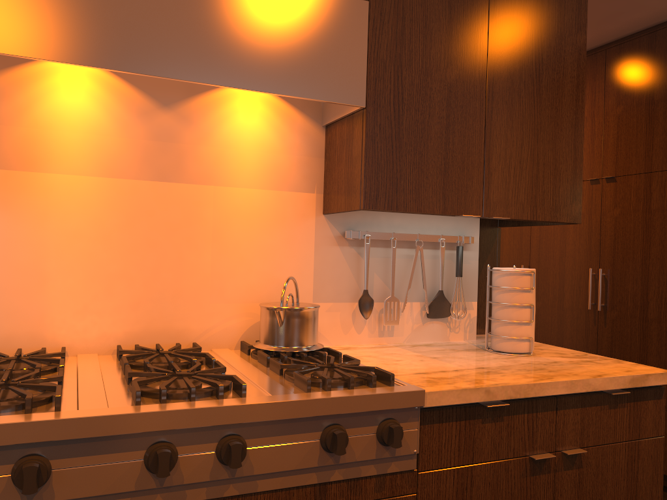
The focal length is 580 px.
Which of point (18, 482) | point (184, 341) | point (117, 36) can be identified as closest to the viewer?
point (18, 482)

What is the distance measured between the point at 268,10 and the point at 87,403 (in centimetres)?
111

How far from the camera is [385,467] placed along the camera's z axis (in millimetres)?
1367

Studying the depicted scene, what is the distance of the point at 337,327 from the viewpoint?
6.66 feet

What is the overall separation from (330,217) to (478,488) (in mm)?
978

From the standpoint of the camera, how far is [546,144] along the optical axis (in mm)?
2016

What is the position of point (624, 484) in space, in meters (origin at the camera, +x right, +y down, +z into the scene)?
(0.85, 0.69, 1.70)

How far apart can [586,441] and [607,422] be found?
94 millimetres

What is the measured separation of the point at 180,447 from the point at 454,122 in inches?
50.0

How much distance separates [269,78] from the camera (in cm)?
160

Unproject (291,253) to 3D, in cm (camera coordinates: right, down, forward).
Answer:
(-14, 1, 196)

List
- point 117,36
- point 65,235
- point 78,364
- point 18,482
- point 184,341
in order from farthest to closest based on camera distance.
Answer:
point 184,341 > point 65,235 > point 78,364 > point 117,36 > point 18,482

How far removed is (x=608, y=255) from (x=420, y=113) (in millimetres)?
2224

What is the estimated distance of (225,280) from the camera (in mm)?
1866

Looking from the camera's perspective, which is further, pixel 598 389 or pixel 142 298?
pixel 142 298

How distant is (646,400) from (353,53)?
4.45 feet

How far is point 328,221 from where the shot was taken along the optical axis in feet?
6.60

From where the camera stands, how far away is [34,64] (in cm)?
164

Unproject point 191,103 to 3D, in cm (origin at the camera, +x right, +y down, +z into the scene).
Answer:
(-45, -46, 182)

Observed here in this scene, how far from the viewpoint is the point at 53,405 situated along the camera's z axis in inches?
46.0

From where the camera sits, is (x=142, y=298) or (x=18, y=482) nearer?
(x=18, y=482)

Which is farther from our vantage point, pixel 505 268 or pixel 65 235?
pixel 505 268

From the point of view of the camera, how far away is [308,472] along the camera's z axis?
1.29m
